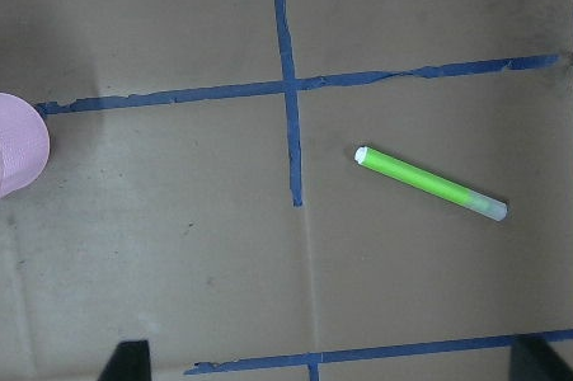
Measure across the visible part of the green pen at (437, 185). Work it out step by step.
Actual size ≈ 13.8 cm
Edge pixels: (355, 152), (506, 214)
Size in pixels = √((506 - 355)² + (214 - 152)²) = 163 px
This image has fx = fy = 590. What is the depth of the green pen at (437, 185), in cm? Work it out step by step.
Distance = focal length · actual size / size in pixels = 590 · 13.8 / 163 = 50.0 cm
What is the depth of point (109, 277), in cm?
50.3
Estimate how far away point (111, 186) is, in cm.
49.2
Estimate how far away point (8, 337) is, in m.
0.509
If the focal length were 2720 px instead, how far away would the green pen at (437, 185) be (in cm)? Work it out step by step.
Distance = focal length · actual size / size in pixels = 2720 · 13.8 / 163 = 230.3 cm
